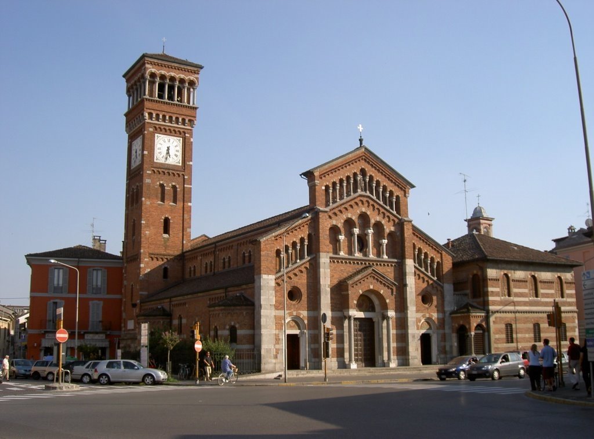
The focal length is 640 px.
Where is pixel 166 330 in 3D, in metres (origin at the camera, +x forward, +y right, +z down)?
(47.41, -9.67, 8.27)

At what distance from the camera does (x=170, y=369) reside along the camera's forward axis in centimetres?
3831

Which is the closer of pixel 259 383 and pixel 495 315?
pixel 259 383

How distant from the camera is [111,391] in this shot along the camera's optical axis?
89.8 feet

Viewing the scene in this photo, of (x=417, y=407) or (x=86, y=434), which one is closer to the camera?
(x=86, y=434)

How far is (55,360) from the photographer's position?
148 ft

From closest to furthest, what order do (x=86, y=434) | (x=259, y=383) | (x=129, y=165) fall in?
(x=86, y=434), (x=259, y=383), (x=129, y=165)

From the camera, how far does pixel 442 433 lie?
44.0 feet

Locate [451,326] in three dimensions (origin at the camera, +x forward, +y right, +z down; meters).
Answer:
(46.97, 11.33, 7.85)

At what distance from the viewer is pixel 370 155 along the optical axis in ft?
152

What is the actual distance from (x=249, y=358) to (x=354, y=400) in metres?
19.2

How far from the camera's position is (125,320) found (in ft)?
186

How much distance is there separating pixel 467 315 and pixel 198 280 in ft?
68.6

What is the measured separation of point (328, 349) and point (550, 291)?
76.1 ft

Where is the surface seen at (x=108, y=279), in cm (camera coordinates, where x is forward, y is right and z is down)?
(6062, -1793, 567)

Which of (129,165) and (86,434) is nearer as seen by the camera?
(86,434)

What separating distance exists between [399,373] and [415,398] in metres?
19.9

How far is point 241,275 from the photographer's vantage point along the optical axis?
44344 millimetres

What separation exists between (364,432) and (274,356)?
2663 centimetres

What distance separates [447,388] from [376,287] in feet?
59.0

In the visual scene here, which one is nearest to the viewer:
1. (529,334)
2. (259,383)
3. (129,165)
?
(259,383)

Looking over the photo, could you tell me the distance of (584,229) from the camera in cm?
7306

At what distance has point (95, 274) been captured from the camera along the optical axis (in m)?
60.3
